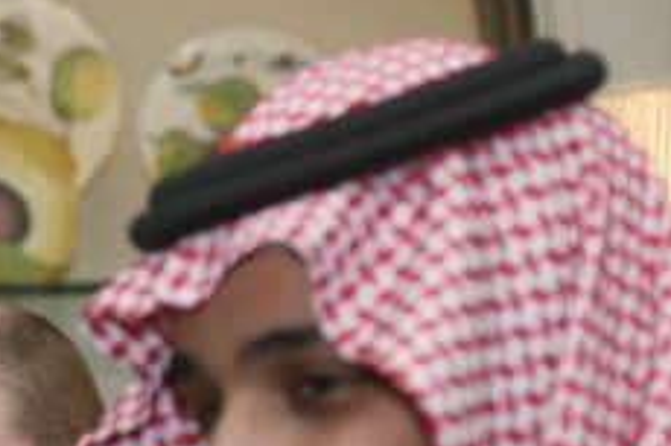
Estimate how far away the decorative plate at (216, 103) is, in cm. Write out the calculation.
Endpoints: (148, 176), (302, 40)
Actual size ≈ 24.4 cm
Size in the image = √((302 − 148)² + (176 − 40)²) = 205 px
Focal length ≈ 3020 px
Distance from the camera = focal length × actual size / size in the image = 3020 × 24.4 / 205 = 359.5 cm
